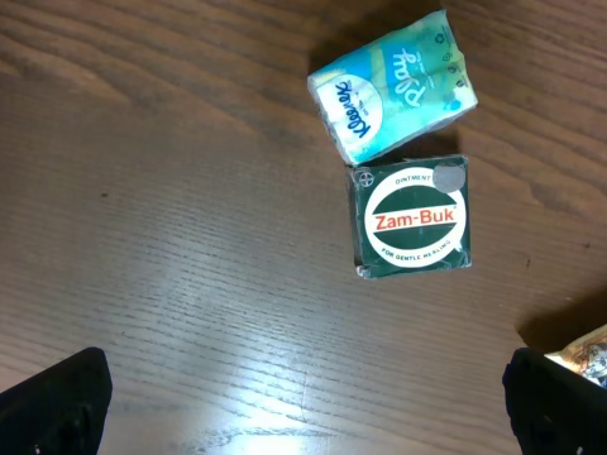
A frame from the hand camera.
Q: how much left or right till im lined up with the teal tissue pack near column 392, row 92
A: right: 4 cm
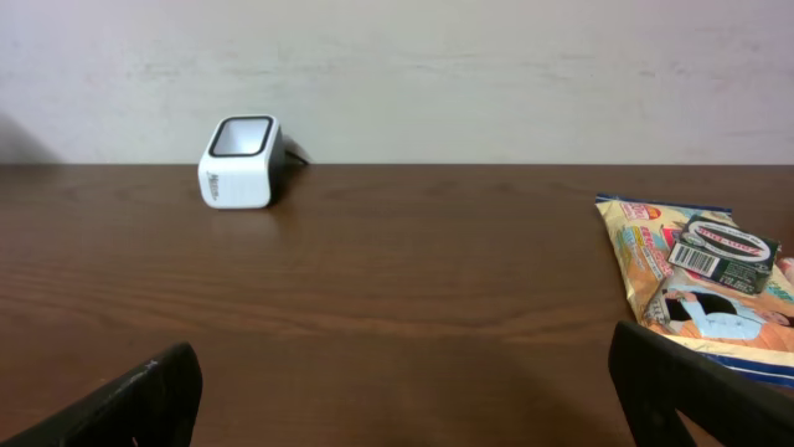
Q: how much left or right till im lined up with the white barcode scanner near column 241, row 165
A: left: 19 cm
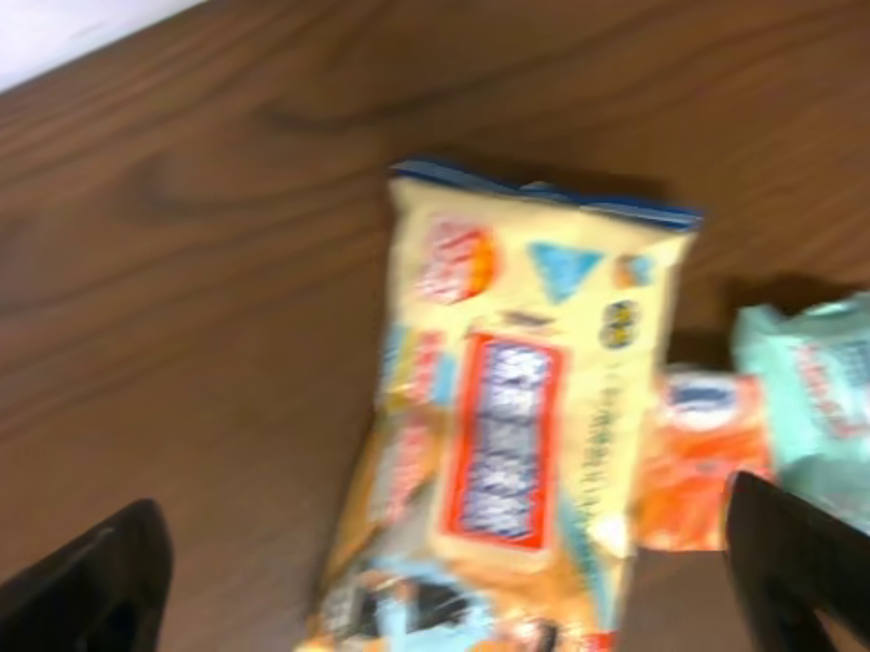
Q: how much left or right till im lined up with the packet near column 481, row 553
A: right: 2 cm
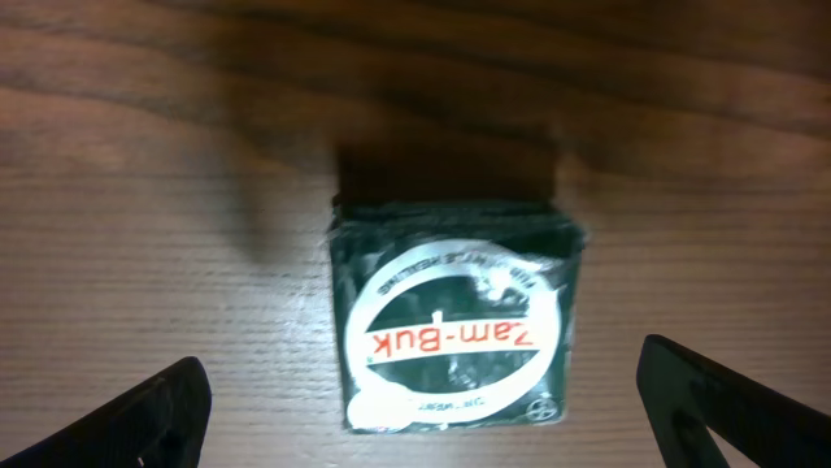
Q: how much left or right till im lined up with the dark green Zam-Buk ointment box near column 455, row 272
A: right: 1 cm
